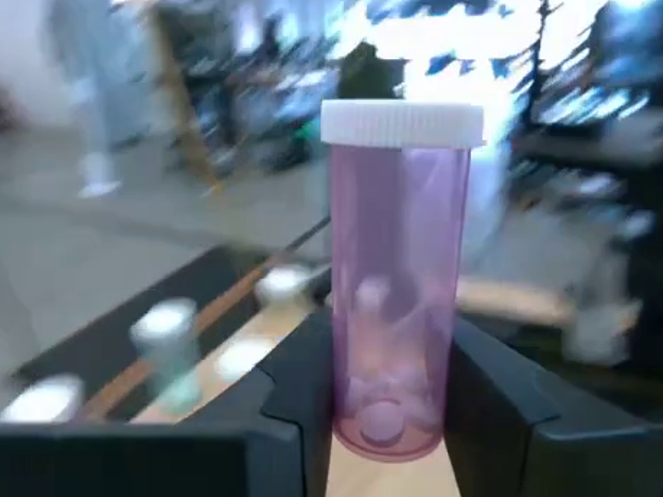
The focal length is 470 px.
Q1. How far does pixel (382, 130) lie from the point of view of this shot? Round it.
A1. 0.07 m from the camera.

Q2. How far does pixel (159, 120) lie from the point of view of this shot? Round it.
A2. 4.83 m from the camera.

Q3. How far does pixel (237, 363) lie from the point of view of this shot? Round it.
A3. 0.23 m from the camera.

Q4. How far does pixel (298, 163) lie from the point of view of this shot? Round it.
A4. 4.96 m from the camera.

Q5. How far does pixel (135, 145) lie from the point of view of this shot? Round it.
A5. 4.98 m from the camera.

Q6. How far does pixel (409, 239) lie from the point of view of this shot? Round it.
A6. 0.08 m from the camera.

